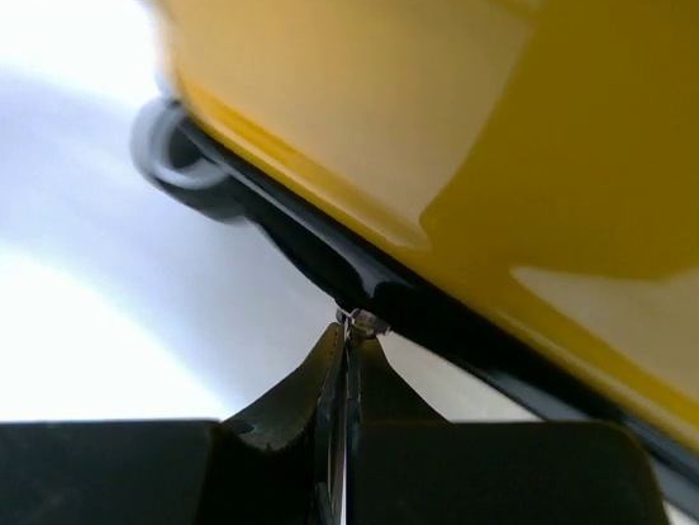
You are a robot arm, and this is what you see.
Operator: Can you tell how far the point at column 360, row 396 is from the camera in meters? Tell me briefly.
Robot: 0.090 meters.
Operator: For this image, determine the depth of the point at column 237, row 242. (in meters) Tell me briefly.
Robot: 0.260 meters or so.
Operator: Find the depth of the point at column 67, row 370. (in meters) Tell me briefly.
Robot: 0.251 meters or so.
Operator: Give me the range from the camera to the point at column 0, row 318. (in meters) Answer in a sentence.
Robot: It's roughly 0.268 meters from the lens.
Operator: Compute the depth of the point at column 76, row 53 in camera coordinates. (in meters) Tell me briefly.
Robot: Estimated at 0.331 meters.
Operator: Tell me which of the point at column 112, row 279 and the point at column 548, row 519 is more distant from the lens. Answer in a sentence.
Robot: I think the point at column 112, row 279.
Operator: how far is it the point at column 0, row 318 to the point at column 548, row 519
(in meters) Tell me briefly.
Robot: Somewhere around 0.310 meters.
